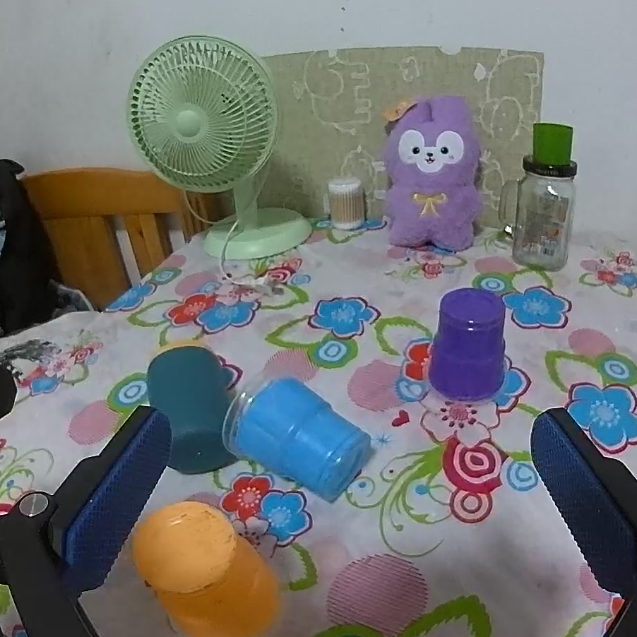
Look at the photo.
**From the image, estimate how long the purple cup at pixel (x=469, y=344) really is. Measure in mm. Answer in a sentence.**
I'd say 94 millimeters.

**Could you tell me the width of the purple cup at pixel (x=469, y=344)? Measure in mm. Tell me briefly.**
Close to 58 millimeters.

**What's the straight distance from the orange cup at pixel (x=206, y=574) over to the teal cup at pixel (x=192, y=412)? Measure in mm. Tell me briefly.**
Around 147 millimeters, point to point.

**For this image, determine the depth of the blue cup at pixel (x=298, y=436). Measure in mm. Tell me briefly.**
Estimated at 259 millimeters.

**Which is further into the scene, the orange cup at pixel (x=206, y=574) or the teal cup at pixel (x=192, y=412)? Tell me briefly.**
The teal cup, by depth.

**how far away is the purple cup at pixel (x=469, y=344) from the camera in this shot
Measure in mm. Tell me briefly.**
Estimated at 321 millimeters.

